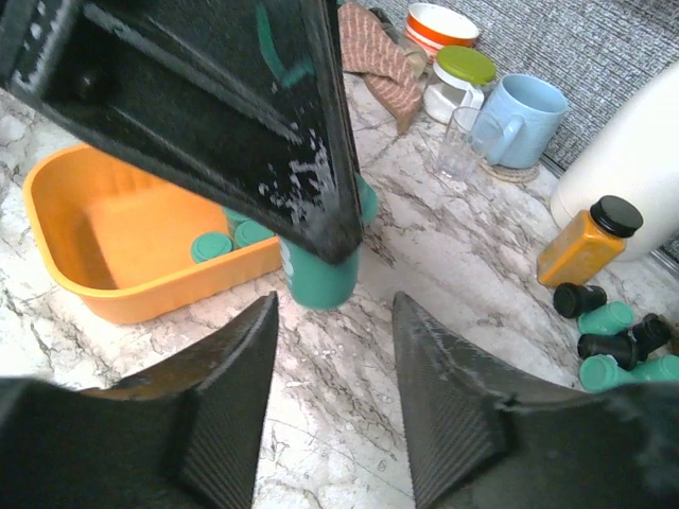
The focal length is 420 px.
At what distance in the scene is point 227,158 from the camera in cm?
10.1

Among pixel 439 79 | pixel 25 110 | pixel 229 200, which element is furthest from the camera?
pixel 439 79

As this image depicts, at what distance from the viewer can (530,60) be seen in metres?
0.623

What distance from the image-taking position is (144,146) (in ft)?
0.313

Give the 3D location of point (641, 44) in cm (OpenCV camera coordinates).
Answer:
(37.3, -26.5, 51.4)

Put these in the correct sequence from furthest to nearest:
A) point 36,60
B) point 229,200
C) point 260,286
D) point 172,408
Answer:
point 260,286 > point 229,200 > point 36,60 > point 172,408

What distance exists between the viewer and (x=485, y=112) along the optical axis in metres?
0.539

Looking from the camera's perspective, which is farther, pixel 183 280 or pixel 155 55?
pixel 183 280

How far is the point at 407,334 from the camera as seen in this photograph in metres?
0.111

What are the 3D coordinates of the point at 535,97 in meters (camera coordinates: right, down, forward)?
(0.255, -0.211, 0.546)

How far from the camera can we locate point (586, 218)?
0.397m

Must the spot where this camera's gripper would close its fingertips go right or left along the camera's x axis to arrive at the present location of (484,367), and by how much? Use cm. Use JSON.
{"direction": "right", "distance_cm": 3.4}

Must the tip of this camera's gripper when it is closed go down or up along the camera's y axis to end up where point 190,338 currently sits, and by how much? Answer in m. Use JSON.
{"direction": "down", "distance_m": 0.049}

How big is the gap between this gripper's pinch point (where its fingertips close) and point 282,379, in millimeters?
204

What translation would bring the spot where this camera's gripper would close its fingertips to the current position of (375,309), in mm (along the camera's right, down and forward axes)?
(37, 31, 240)

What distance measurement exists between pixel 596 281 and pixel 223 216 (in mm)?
418

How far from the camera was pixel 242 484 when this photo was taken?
93 mm

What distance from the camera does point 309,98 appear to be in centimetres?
9.5

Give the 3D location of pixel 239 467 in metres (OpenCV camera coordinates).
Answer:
(-0.022, 0.046, 0.091)

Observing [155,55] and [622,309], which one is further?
[622,309]

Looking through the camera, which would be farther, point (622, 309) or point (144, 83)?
point (622, 309)

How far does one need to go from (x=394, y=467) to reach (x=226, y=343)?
260 mm

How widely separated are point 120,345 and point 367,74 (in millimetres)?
493

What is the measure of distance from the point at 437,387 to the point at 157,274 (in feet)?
1.094

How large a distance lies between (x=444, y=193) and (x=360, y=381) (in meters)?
0.269

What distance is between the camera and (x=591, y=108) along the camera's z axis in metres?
0.580

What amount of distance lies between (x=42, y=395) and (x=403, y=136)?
56.8 cm
